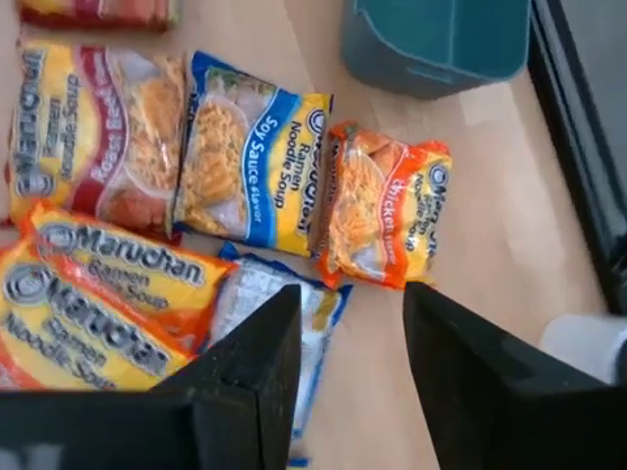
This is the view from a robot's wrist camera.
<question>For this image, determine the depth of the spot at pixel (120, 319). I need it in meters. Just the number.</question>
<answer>0.231</answer>
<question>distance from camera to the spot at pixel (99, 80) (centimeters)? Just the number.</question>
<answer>27.2</answer>
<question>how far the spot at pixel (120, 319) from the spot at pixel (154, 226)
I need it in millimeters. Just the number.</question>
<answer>77</answer>
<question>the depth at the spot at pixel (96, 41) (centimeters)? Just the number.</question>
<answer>30.3</answer>
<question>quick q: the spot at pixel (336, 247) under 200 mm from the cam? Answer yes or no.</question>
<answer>No.</answer>
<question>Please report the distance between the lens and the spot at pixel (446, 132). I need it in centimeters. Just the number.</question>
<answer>40.4</answer>
